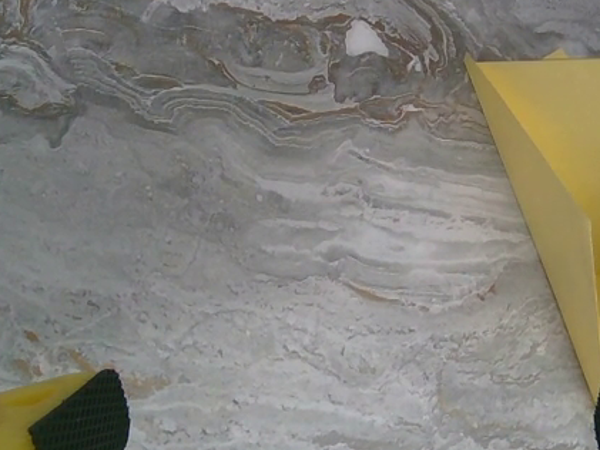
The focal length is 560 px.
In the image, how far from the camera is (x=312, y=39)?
0.238 m

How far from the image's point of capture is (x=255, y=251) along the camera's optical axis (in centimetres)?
21.5

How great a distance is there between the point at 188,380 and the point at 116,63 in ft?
0.382

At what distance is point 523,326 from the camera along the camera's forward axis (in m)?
0.254

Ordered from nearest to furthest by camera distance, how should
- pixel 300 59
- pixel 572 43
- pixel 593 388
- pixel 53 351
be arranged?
pixel 53 351 < pixel 300 59 < pixel 593 388 < pixel 572 43

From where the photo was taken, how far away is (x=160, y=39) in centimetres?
21.4

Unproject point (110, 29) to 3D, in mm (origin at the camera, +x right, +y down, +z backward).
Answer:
(-69, -72, -208)

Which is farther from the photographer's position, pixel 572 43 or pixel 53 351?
pixel 572 43

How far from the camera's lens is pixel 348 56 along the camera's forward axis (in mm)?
243

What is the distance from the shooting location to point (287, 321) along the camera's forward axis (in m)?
0.215

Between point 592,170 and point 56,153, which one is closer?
point 56,153

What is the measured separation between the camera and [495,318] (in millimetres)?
250

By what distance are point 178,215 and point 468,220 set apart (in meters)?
0.129

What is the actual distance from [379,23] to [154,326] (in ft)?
0.535

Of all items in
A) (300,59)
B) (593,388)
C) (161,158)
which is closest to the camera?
(161,158)

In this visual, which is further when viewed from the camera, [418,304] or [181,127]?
[418,304]

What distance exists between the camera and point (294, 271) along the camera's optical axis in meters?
0.219

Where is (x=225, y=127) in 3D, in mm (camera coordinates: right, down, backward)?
(-28, -38, -218)

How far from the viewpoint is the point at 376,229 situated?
235 millimetres

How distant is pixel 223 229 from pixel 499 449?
0.498 feet

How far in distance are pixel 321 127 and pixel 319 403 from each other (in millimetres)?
110

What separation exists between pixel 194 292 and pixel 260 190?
4.6cm

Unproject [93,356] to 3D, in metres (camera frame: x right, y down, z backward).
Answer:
(-0.067, 0.043, -0.191)
